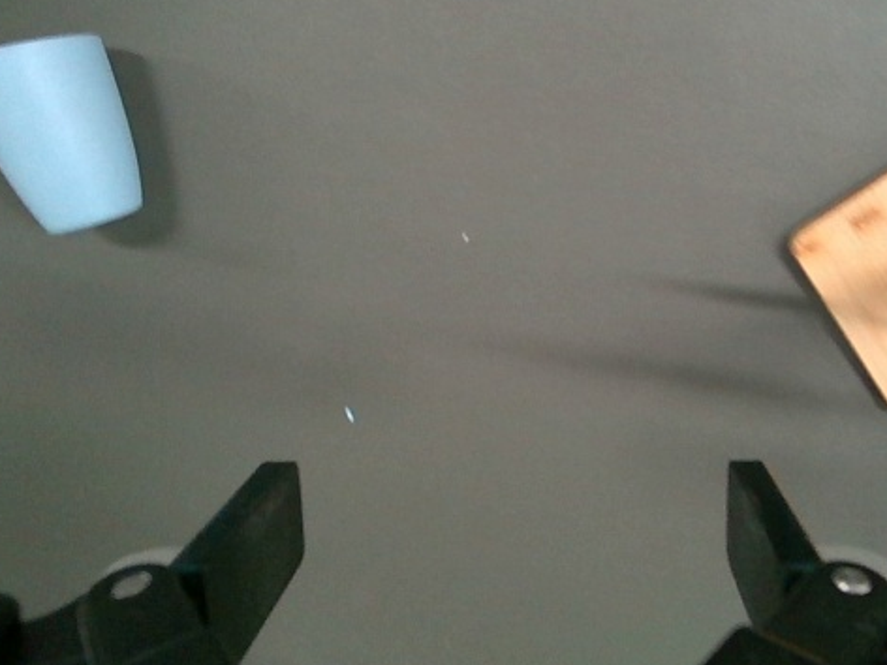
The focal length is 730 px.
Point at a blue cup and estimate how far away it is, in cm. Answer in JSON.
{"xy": [40, 100], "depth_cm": 40.2}
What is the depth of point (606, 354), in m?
0.507
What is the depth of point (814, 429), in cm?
52.1
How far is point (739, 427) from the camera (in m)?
0.519
